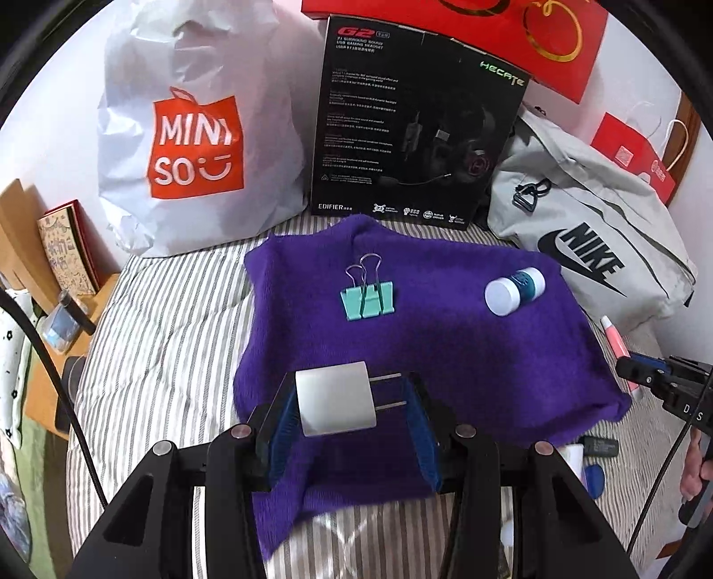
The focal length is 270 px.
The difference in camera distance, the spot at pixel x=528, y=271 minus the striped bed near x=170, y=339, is 0.05 m.
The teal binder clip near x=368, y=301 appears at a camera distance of 0.22 m.
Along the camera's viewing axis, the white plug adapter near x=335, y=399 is 0.10 m out.
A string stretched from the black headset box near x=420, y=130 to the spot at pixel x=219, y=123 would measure 0.19 m.
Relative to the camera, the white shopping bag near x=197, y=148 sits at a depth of 0.15 m.
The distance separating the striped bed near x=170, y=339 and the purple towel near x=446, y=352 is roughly 0.24 m.
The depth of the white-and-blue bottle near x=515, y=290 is 0.23 m.
